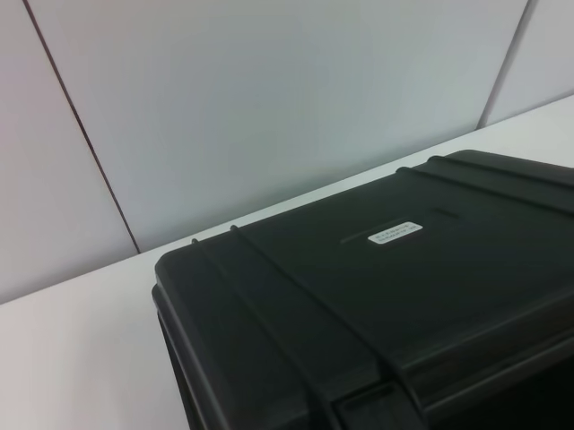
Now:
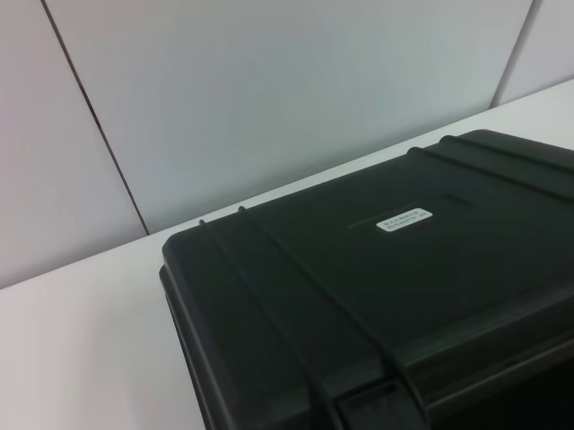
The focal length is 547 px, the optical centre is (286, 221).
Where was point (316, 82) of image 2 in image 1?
[304, 105]
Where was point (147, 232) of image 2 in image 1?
[138, 251]
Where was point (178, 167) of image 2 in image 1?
[169, 186]
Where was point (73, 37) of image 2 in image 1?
[65, 62]
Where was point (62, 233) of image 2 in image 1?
[54, 252]
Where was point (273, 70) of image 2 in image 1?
[262, 93]
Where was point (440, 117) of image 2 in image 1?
[428, 138]
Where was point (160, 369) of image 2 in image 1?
[148, 387]
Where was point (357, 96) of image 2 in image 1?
[345, 117]
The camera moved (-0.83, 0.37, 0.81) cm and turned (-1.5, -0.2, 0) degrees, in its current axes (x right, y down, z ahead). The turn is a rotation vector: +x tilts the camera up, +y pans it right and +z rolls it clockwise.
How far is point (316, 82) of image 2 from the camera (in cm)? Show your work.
In image 1: (304, 105)
Lens distortion: small
Corrected for the turn = (304, 105) rotated by (1.5, 0.2, 0) degrees = (306, 90)
Shift in x = 306 − 316 = -10 px
Pixels from centre = 306 − 286 = 20 px
Depth = (focal length × move right − pixels from centre × move ahead) ÷ shift = (547 × (-0.83) − 20 × 0.81) ÷ (-10) = (-454.01 − 16.2) ÷ (-10) = -470.21 ÷ (-10) = 47.0 cm
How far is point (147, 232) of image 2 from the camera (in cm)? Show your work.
In image 1: (138, 251)
Lens distortion: small
Corrected for the turn = (138, 251) rotated by (1.5, 0.2, 0) degrees = (140, 237)
Shift in x = 140 − 147 = -7 px, too small to triangulate
Estimated depth ≈ 53.0 cm
